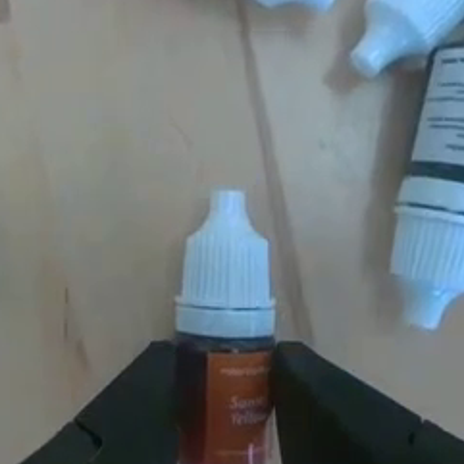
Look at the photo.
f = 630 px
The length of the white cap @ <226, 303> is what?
close to 0.027 metres

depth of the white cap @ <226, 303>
The depth is 0.105 metres.

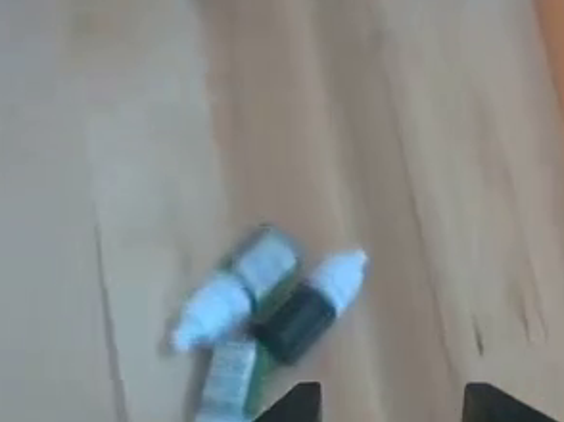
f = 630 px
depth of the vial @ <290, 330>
The depth is 0.198 metres.

